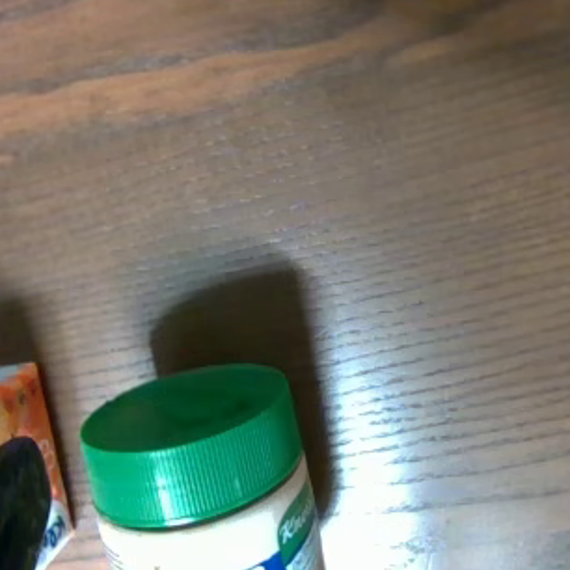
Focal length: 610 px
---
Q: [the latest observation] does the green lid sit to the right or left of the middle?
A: left
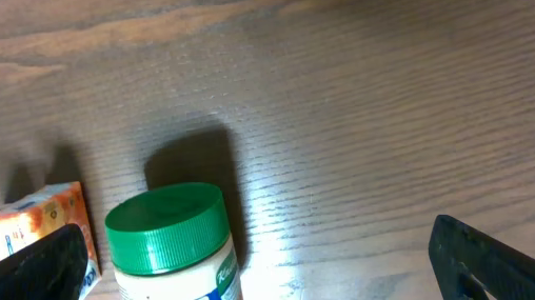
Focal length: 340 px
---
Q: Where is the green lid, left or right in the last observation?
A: left
